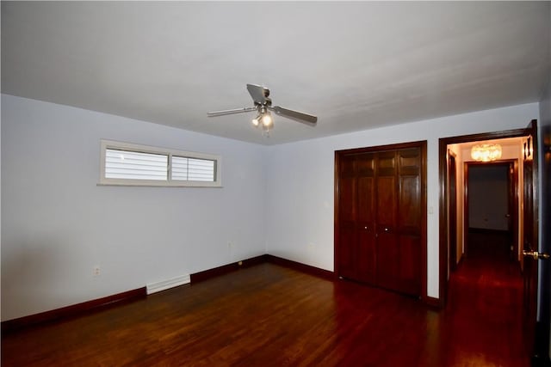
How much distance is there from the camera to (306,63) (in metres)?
1.74

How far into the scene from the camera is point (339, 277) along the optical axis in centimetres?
395

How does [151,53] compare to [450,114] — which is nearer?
[151,53]

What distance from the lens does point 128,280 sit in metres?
3.18

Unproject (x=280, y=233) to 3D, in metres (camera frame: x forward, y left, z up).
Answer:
(4.81, -0.09, -0.98)

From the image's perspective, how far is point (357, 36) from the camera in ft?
4.75

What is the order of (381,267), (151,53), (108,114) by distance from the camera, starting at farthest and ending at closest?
(381,267)
(108,114)
(151,53)

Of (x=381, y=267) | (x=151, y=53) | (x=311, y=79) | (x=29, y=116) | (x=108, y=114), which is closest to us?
(x=151, y=53)

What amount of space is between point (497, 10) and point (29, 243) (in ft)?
13.6

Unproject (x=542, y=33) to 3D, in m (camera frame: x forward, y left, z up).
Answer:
(1.40, -1.52, 0.85)

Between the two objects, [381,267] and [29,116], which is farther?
[381,267]

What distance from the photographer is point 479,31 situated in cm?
139

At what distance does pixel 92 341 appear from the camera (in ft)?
7.54

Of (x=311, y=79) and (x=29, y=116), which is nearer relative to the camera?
(x=311, y=79)

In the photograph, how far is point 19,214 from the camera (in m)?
2.46

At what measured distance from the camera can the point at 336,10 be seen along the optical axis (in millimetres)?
1236

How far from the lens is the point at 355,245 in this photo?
12.6 ft

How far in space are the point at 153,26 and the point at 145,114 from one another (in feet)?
6.26

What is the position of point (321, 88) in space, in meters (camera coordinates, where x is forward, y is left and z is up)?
(2.16, -0.41, 0.84)

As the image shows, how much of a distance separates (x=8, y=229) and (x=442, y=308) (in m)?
4.80

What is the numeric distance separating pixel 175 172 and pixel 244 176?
53.1 inches

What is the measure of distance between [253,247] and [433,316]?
3.00 metres

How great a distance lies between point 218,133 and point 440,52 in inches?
123
